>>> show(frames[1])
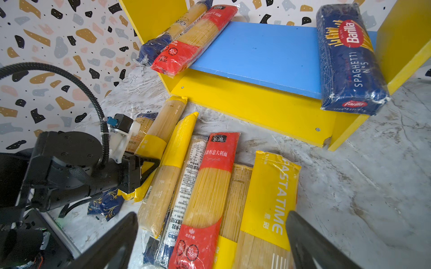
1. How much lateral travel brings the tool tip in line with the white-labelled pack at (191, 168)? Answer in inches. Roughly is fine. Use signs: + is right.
-2
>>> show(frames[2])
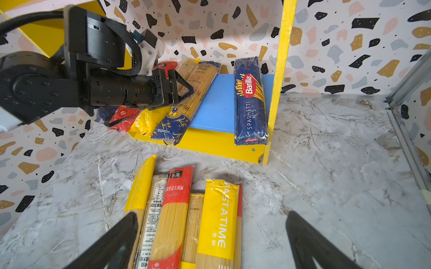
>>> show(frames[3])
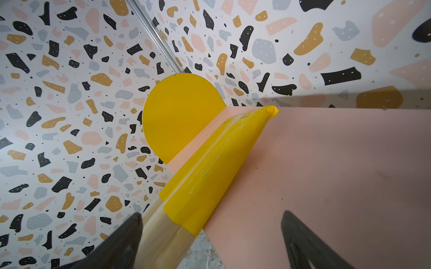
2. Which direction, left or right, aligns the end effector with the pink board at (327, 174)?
right
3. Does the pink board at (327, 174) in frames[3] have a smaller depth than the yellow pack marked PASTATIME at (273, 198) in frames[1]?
Yes.
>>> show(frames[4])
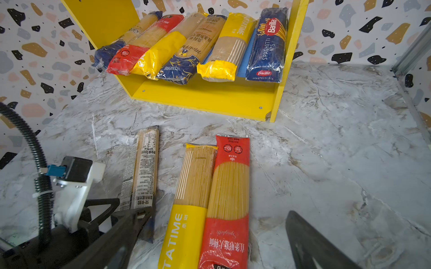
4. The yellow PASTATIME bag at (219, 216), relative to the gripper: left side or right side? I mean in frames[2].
right
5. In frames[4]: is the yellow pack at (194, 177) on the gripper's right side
No.
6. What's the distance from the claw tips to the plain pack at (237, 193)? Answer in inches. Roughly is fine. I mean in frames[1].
9
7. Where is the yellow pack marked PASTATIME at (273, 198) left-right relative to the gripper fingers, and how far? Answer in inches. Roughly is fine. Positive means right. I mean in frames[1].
+4
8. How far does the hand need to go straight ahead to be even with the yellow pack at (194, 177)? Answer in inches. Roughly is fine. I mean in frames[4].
8
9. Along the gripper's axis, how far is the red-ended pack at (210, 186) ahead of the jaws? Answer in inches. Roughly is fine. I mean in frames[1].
7
